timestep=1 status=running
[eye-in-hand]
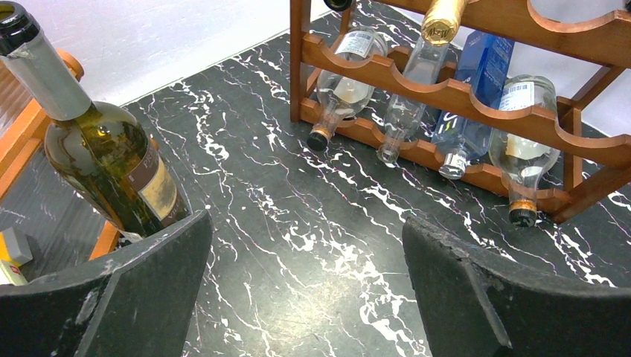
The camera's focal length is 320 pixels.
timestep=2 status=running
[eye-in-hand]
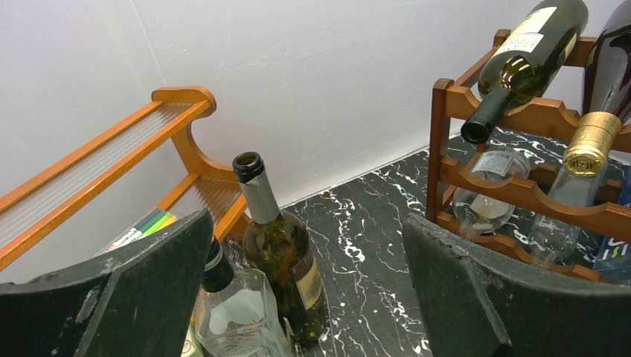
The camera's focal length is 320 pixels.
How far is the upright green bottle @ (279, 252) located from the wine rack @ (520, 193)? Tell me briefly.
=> That's roughly 31.1 cm.
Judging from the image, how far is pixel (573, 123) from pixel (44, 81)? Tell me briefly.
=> I get 65.3 cm.
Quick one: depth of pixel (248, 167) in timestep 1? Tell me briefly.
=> Close to 47.9 cm.
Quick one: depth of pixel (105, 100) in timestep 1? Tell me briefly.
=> I'd estimate 53.2 cm.
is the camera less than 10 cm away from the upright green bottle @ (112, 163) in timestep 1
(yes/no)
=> No
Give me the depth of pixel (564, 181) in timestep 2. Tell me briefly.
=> Looks like 50.1 cm.
